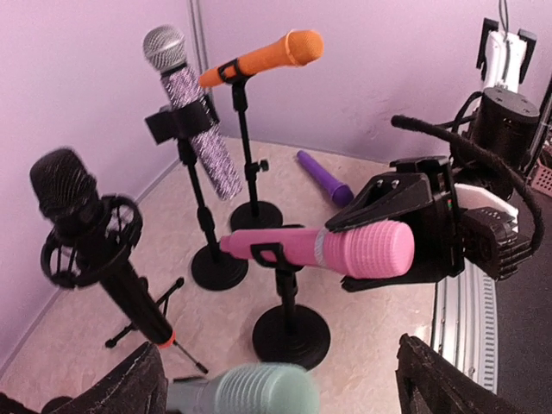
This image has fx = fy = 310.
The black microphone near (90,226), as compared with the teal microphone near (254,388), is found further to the left in the image.
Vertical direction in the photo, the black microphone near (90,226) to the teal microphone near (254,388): down.
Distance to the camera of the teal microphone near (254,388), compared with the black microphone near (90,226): closer.
